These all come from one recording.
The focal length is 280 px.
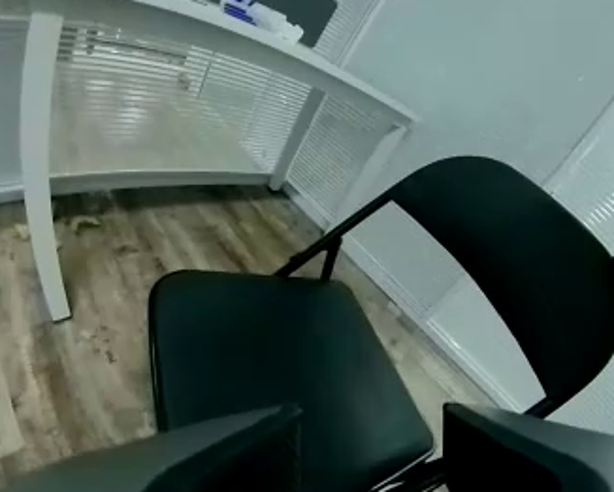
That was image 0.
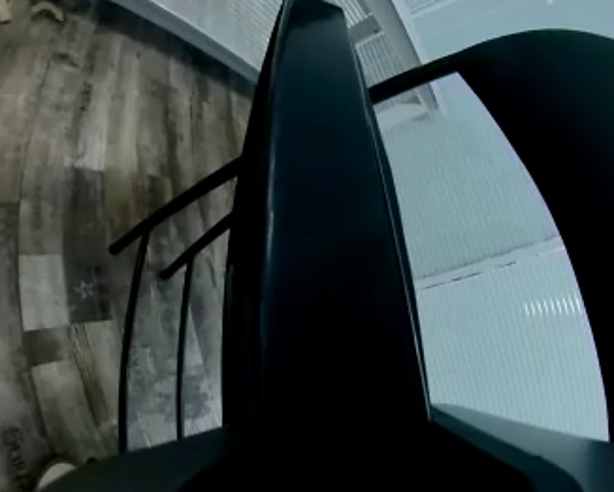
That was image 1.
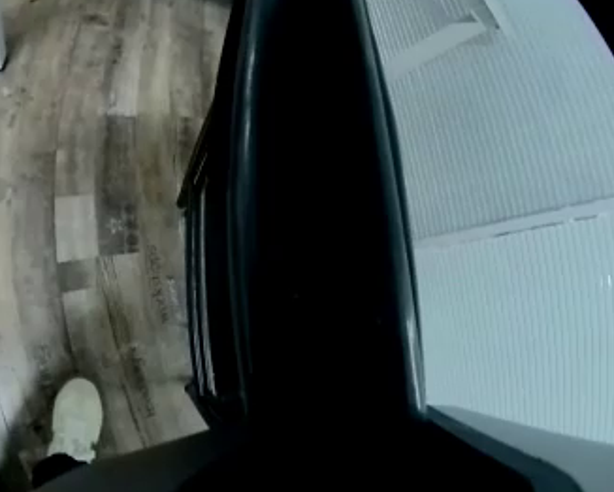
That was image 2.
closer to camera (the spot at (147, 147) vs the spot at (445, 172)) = the spot at (147, 147)
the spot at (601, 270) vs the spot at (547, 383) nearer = the spot at (601, 270)
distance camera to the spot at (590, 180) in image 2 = 20.5 inches
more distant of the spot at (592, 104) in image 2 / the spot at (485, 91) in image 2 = the spot at (485, 91) in image 2
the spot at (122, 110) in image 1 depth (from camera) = 29.9 inches
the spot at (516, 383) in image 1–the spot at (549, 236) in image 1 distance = 21.2 inches
